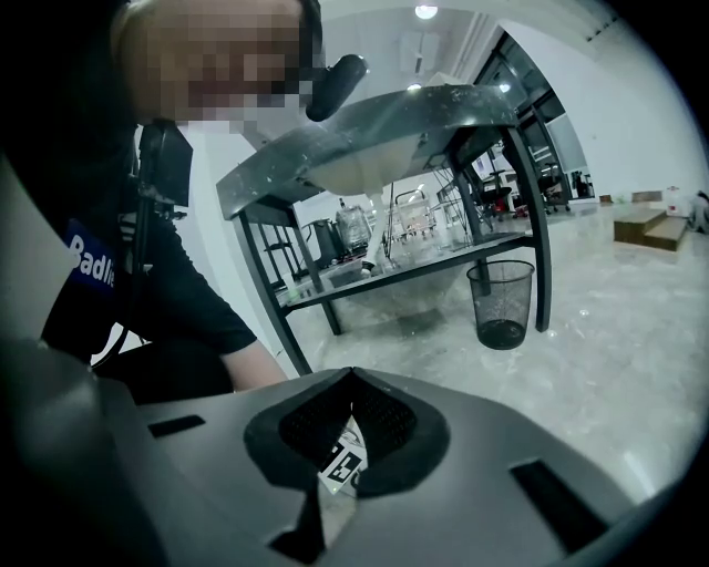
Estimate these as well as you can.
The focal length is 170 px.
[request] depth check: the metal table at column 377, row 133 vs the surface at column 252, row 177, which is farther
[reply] surface at column 252, row 177
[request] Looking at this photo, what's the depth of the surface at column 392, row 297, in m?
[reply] 0.949
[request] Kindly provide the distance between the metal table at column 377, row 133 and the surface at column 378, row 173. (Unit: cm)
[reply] 21.7
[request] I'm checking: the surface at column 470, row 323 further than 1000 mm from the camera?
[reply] nope
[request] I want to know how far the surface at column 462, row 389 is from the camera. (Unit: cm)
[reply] 39.6
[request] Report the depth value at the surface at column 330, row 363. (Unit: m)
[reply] 0.746
